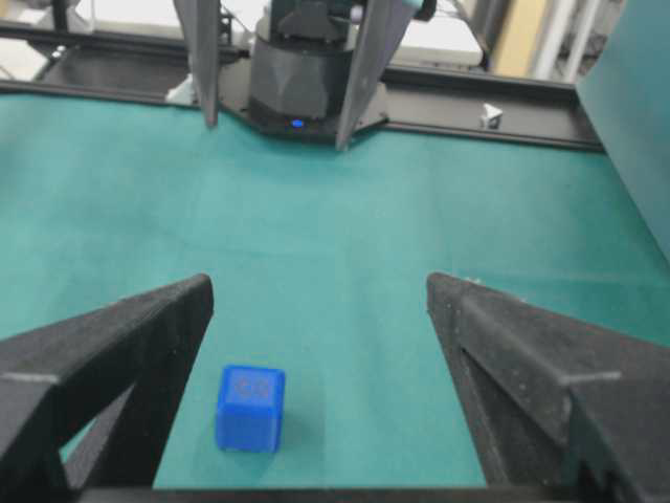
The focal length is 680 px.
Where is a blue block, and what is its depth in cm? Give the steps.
Location: (249, 406)
Opposite edges: (246, 449), (253, 367)
Apparent size = √((253 - 246)² + (449 - 367)²) = 82 px
Actual size ≈ 5.0 cm
Depth = focal length · actual size / apparent size = 680 · 5.0 / 82 = 41.5 cm
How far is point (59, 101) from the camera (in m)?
0.72
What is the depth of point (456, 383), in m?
0.14
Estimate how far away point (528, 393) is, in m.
0.10
